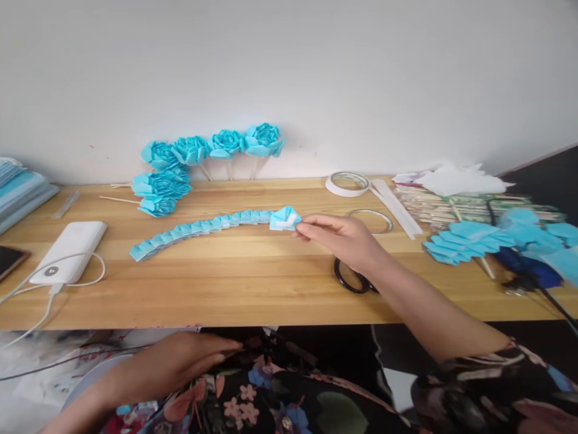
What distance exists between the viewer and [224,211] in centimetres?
39.1

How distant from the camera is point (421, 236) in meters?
0.435

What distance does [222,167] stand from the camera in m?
0.417

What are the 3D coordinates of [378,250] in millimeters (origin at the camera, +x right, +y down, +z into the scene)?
(95, 50, 245)

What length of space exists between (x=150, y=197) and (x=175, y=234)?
110 millimetres

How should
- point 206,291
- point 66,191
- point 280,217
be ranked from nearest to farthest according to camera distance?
point 280,217 < point 206,291 < point 66,191

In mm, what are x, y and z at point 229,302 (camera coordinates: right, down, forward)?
(-88, 174, 277)

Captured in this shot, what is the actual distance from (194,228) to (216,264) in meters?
0.102

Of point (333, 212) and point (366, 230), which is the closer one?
point (366, 230)

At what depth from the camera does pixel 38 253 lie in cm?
25.2

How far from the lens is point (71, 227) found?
26.3 cm

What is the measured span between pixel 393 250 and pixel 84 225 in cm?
58.3

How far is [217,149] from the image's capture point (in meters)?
0.316

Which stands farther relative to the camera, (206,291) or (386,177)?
(386,177)

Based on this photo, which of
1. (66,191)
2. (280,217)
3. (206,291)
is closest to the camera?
(280,217)

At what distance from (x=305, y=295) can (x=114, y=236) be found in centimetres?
37.7

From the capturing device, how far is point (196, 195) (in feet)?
1.334

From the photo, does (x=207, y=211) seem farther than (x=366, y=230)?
Yes

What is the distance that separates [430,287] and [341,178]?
0.350m

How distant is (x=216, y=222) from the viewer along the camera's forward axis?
0.355 meters

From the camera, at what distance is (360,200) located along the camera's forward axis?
1.575ft

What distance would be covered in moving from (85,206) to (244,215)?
37.2 centimetres

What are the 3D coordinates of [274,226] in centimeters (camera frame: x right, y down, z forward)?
(-2.0, 1.6, 24.4)
